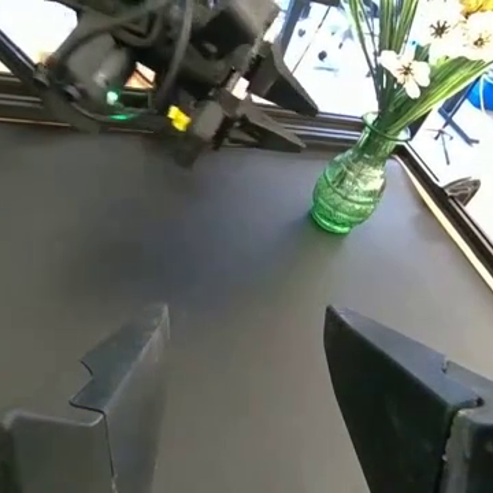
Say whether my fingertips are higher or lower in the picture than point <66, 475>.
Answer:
In the picture, the fingertips appear higher than point <66, 475>.
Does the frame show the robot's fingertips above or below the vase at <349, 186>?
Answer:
The robot's fingertips appear below the vase at <349, 186> in the frame.
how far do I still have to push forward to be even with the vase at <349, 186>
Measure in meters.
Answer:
The forward offset of the vase at <349, 186> from the gripper's fingertips along the gripper's pointing direction is 0.400 meters.
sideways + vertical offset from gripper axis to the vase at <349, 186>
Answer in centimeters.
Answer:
Aligning the claw with the vase at <349, 186> in the gripper frame takes 13.8 centimeters right and 5.8 centimeters down.
